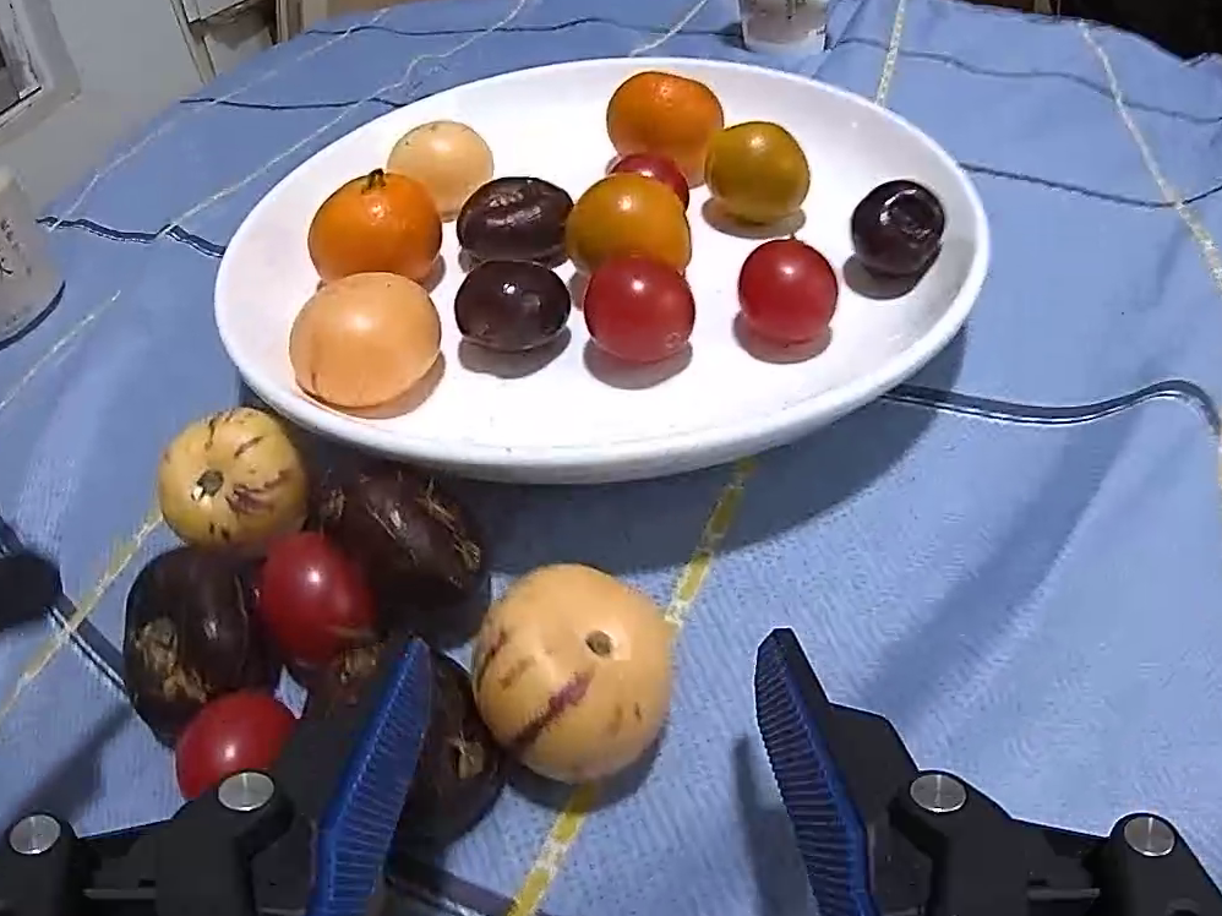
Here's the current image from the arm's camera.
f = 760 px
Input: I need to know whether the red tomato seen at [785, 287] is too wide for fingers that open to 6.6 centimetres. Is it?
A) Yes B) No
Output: B) No
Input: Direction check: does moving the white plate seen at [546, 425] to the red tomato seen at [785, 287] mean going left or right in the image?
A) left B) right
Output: B) right
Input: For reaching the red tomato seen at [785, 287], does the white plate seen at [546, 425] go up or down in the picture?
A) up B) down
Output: A) up
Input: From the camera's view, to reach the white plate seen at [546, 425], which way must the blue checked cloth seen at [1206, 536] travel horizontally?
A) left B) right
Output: A) left
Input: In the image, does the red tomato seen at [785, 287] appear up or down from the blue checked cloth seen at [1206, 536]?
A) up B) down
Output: A) up
